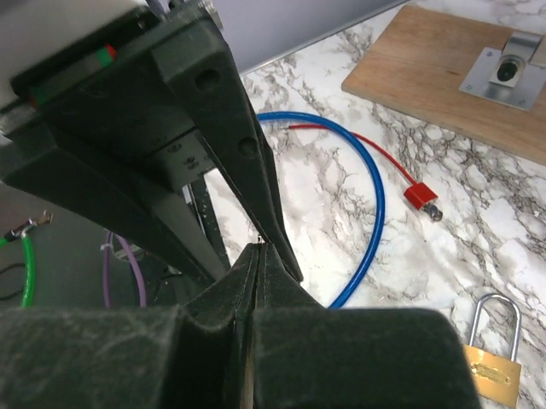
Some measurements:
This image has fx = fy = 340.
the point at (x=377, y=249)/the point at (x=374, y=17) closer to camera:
point at (x=377, y=249)
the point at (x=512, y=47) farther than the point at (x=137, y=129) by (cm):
32.4
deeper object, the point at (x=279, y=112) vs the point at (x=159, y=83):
point at (x=279, y=112)
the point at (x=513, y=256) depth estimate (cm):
40.9
